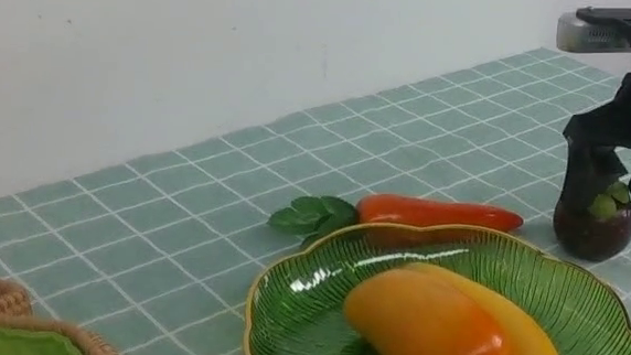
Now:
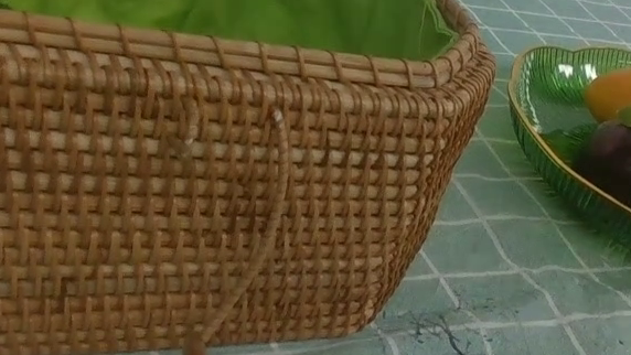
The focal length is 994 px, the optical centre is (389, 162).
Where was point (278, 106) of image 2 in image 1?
out of view
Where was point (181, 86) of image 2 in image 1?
out of view
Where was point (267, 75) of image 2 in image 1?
out of view
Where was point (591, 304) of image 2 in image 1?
out of view
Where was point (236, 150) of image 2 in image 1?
out of view
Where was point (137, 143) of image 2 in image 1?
out of view
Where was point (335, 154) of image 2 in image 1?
out of view
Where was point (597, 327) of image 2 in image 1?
out of view
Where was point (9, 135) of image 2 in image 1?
out of view
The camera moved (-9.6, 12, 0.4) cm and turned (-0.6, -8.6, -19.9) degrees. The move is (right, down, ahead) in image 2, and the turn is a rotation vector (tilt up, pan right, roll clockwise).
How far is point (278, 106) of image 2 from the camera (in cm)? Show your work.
Match in image 1: out of view, so can't triangulate
Depth ≈ 32.2 cm
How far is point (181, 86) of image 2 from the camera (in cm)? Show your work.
Match in image 1: out of view, so can't triangulate
Depth ≈ 30.5 cm
